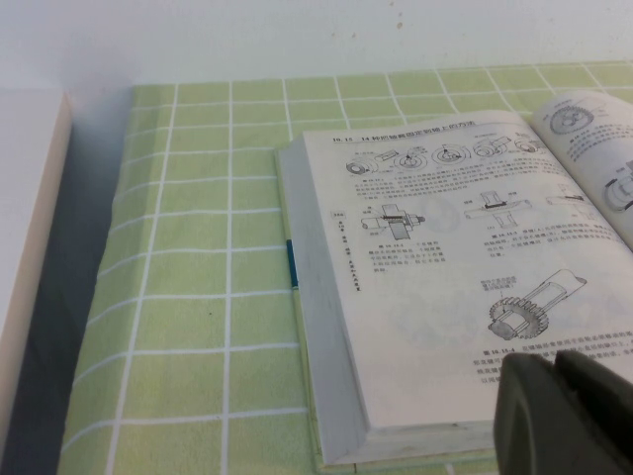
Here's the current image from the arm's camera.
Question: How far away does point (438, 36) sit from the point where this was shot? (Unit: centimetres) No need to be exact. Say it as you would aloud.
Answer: Fifty-seven centimetres.

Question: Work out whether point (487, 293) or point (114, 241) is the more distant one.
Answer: Point (114, 241).

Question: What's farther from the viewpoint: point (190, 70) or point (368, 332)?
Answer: Point (190, 70).

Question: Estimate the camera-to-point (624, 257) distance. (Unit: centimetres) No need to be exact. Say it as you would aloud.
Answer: Thirty-two centimetres.

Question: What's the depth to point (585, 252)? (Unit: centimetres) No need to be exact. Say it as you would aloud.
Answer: Thirty-three centimetres.

